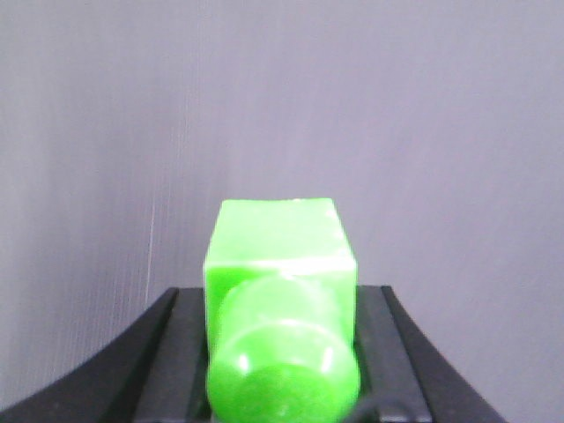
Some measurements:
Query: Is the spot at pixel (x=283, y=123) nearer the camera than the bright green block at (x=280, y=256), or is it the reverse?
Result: the bright green block at (x=280, y=256)
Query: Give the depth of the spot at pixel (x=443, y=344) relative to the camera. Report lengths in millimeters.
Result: ~258 millimeters
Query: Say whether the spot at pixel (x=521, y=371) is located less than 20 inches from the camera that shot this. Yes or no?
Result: yes
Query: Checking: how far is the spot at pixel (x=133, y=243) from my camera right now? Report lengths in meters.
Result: ~0.283 meters
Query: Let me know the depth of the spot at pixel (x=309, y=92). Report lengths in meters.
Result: ~0.328 meters
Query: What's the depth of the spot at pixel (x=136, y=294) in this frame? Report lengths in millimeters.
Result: ~267 millimeters
